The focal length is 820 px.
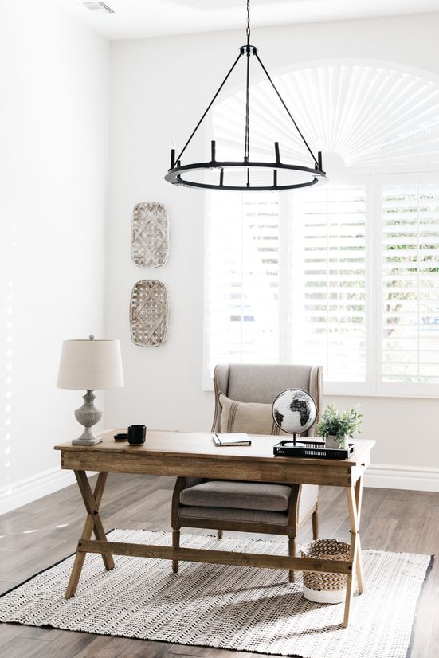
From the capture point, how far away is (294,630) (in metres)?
3.34

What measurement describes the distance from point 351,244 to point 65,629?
3.71 meters

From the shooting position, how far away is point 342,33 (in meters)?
6.14

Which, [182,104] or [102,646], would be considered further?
[182,104]

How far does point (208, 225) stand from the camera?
254 inches

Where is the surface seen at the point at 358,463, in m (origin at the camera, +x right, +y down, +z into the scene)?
(0.57, 0.55, 3.42)

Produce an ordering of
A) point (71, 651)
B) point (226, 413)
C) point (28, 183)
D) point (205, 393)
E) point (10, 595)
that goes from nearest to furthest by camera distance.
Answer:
point (71, 651) → point (10, 595) → point (226, 413) → point (28, 183) → point (205, 393)

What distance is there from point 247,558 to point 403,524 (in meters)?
1.80

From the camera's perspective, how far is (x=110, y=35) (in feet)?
21.4

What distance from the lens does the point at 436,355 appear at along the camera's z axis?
234 inches

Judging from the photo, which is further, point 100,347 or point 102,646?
point 100,347

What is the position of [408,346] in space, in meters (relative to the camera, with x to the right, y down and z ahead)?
(1.38, 0.13, 6.00)

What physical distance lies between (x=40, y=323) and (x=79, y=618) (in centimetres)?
260

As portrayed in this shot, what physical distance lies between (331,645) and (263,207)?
150 inches

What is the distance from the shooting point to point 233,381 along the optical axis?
459 cm

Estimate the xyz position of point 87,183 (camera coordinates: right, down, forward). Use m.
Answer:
(-1.04, -1.14, 6.36)

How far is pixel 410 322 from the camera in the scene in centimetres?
600

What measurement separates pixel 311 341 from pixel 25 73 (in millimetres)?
2820

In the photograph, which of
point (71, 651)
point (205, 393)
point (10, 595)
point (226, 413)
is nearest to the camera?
point (71, 651)

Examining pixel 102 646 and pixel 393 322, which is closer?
pixel 102 646

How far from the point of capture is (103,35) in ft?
21.4

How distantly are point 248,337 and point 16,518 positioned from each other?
2.25m

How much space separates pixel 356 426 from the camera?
11.6 ft
